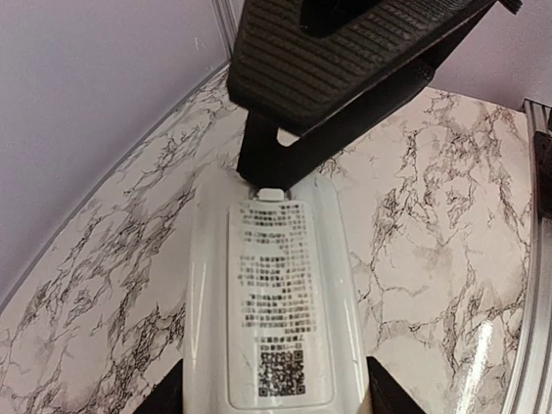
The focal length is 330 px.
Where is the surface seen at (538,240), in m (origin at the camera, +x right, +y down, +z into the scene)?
(0.360, 0.046, 0.353)

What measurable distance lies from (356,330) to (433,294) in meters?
0.317

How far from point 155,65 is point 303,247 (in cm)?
68.6

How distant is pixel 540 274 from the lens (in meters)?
0.324

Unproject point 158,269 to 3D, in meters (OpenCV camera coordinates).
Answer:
(-0.164, 0.087, 0.435)

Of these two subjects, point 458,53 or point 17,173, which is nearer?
point 17,173

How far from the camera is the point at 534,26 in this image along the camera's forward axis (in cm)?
42.1

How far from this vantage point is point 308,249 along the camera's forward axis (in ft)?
0.310

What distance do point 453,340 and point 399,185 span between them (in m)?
0.231

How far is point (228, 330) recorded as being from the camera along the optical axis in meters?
0.077

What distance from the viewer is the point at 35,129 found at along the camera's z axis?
0.456 m

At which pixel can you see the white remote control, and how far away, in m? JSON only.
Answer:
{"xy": [273, 324], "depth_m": 0.079}

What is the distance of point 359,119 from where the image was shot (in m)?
0.104

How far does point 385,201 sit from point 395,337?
0.191m

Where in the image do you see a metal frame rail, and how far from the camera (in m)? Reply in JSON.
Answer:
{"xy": [537, 304], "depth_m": 0.303}

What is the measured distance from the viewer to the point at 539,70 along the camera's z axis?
474 millimetres

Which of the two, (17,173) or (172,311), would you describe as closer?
(172,311)

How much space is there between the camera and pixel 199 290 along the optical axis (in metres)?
0.088

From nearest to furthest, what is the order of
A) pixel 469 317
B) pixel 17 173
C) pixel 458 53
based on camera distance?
pixel 469 317, pixel 17 173, pixel 458 53
